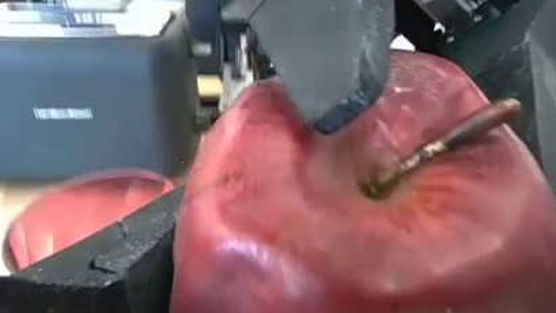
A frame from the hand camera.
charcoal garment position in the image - No charcoal garment visible
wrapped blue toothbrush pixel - Not in this picture
